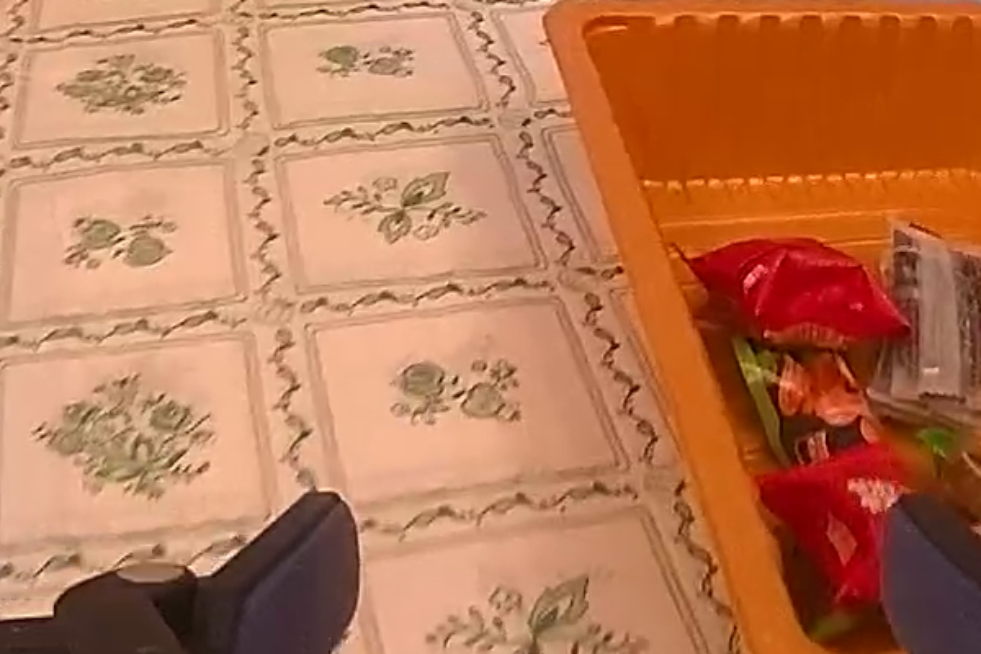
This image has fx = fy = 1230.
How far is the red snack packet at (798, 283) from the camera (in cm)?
38.0
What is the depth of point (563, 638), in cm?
30.6
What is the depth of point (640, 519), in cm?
34.0
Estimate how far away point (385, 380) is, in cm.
36.6
